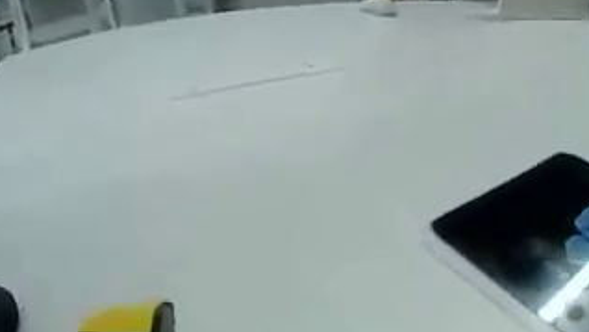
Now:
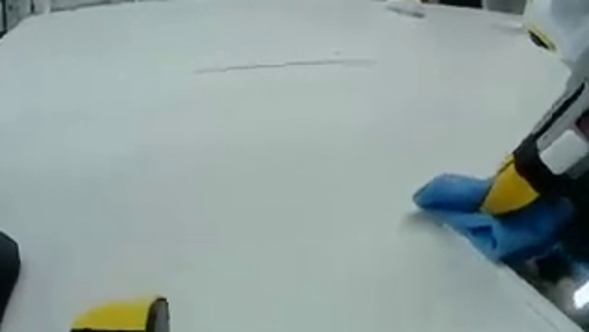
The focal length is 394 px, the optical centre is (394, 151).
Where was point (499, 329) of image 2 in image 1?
out of view
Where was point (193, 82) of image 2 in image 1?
[173, 110]
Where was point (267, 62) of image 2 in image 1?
[245, 80]
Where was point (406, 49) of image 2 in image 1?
[383, 51]
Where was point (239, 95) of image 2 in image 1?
[219, 119]
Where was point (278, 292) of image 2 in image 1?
[269, 318]
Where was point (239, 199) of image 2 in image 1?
[225, 228]
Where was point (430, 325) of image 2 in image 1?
out of view
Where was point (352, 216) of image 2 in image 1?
[336, 234]
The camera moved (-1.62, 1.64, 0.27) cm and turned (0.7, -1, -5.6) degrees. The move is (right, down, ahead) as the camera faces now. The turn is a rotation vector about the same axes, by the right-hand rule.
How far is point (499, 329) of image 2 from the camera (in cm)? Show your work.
Same point in image 1: out of view, so can't triangulate
Depth ≈ 24.2 cm
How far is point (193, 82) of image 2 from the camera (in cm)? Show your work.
Same point in image 1: (173, 110)
Lens distortion: too large to triangulate
Depth ≈ 55.9 cm
